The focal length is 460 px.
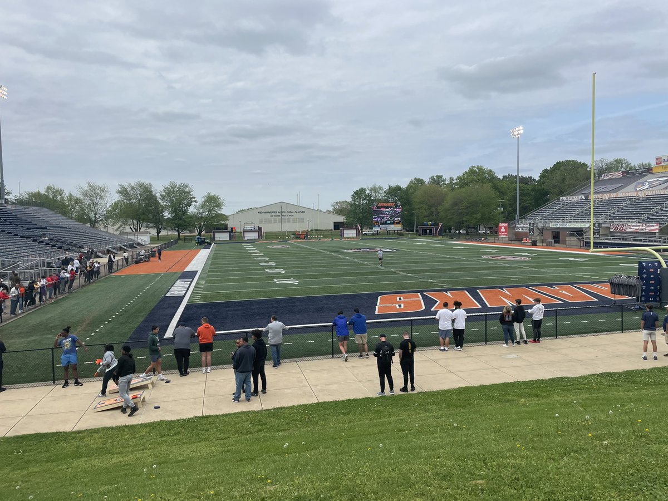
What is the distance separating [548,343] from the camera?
14.9 meters

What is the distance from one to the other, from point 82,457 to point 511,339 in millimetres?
12191

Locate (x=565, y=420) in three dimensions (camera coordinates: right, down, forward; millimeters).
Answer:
(3920, 2866, 7816)

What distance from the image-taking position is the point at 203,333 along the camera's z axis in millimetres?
12531

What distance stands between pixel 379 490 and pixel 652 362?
1055cm

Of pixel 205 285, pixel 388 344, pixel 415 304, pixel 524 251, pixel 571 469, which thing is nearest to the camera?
pixel 571 469

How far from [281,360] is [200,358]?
2.44 m

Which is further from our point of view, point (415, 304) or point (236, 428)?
point (415, 304)

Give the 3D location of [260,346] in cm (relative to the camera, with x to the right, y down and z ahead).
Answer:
(-173, 226, 1090)

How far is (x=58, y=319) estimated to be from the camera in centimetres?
1962

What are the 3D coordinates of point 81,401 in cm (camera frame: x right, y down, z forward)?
(-578, 345, 1059)

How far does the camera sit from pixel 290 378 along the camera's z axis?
11.8 metres

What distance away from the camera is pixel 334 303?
73.7ft

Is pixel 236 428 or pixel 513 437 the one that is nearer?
pixel 513 437

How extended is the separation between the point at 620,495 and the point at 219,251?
5777 centimetres

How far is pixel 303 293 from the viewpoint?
1000 inches

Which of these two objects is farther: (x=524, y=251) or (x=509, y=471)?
(x=524, y=251)

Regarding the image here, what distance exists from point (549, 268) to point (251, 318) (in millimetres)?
24669

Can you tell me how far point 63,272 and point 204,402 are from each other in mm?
21367

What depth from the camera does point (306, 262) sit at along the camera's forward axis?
138 ft

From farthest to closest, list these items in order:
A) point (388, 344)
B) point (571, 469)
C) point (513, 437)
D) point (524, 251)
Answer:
point (524, 251)
point (388, 344)
point (513, 437)
point (571, 469)

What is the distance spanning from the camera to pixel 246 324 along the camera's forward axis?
722 inches

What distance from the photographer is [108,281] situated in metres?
31.7
